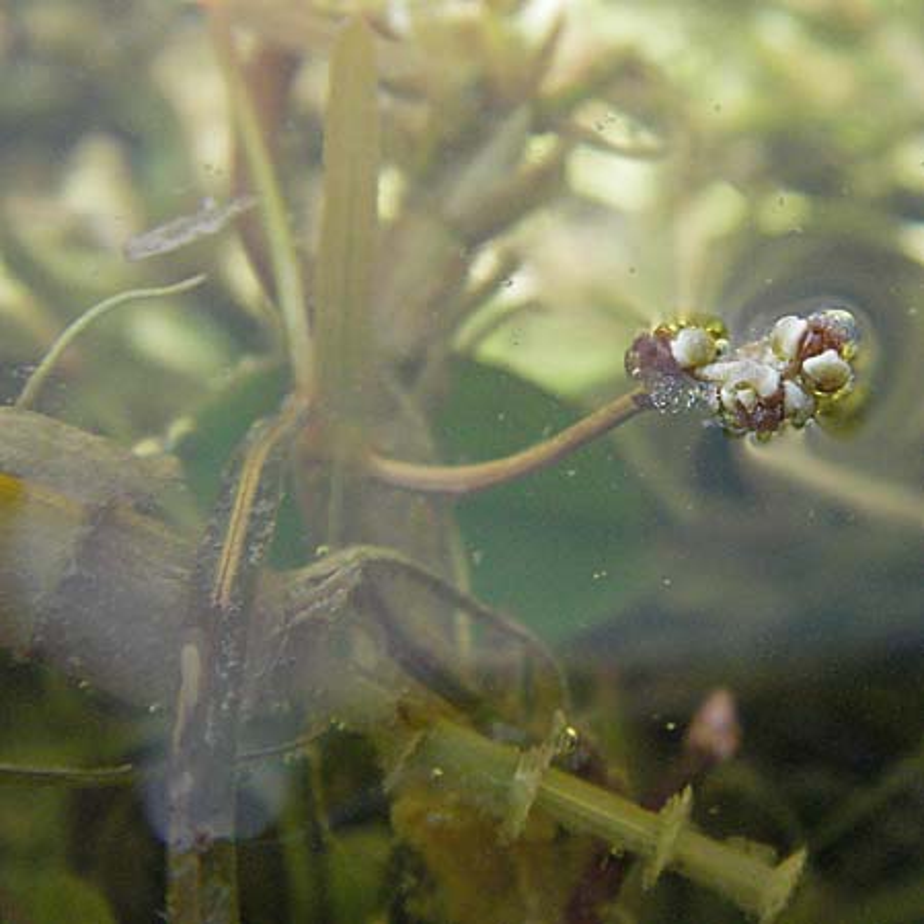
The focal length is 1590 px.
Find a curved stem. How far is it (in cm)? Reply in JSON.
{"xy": [508, 463], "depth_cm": 10.3}
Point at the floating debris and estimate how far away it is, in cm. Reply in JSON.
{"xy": [187, 228], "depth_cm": 11.0}
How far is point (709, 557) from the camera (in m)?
0.105
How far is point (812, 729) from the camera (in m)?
0.103
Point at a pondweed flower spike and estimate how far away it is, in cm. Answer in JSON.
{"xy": [682, 382], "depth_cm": 9.8}
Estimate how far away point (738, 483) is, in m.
0.106
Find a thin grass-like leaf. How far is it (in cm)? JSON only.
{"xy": [345, 224], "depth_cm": 10.2}
